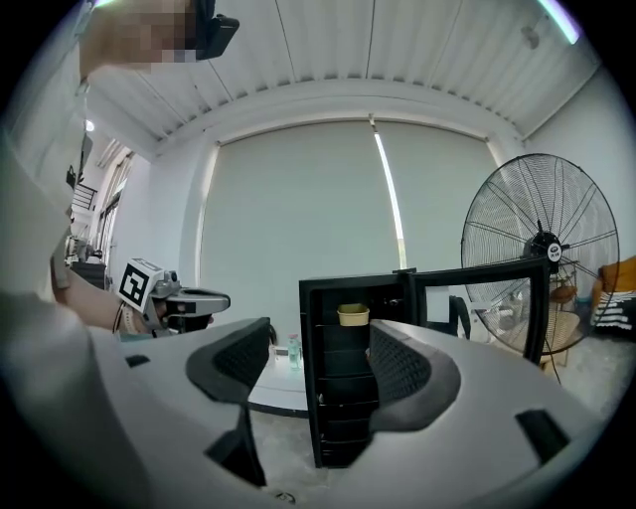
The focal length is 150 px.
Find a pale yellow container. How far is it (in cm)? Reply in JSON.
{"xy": [353, 315], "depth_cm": 49.6}
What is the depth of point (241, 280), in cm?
114.8
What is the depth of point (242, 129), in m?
1.290
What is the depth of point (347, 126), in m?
1.259
